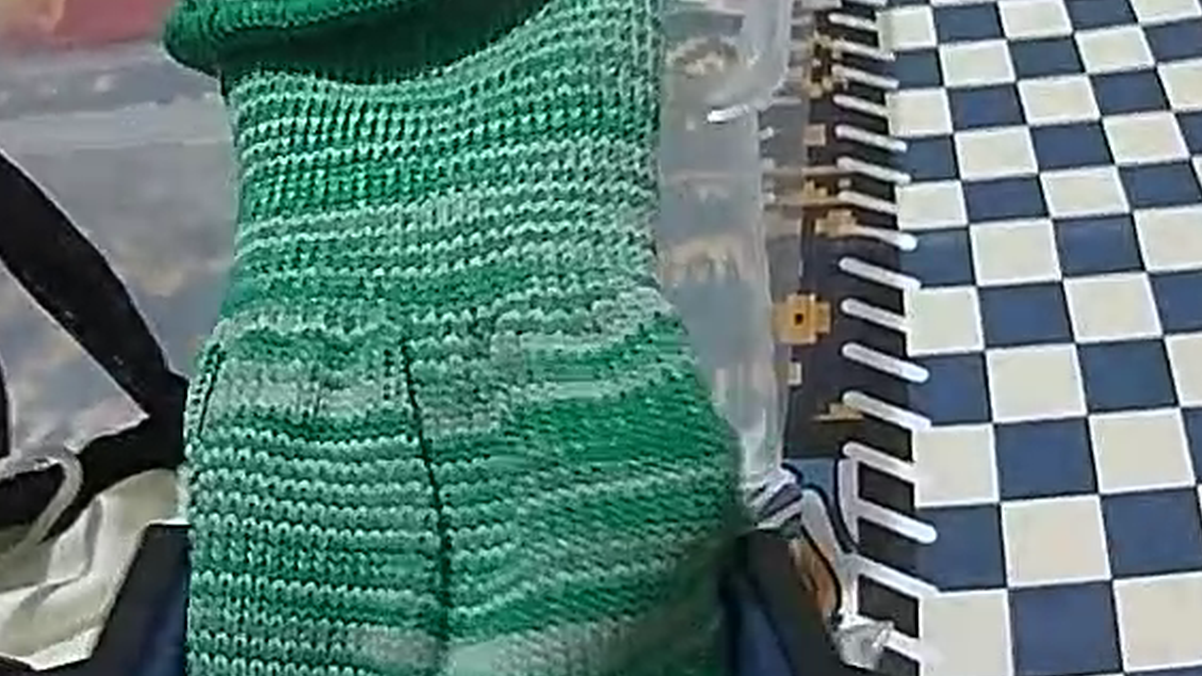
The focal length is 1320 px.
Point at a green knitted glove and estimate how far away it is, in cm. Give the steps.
Position in the image: (461, 474)
Edge pixels: (188, 496), (737, 455)
Size in pixels = √((737 − 188)² + (496 − 455)²) = 551 px
Actual size ≈ 4.3 cm
Distance from the camera = focal length × actual size ÷ size in pixels = 1320 × 4.3 ÷ 551 = 10.3 cm
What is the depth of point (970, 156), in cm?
23.6
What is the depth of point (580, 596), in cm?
9.8
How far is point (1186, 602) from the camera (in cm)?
15.4
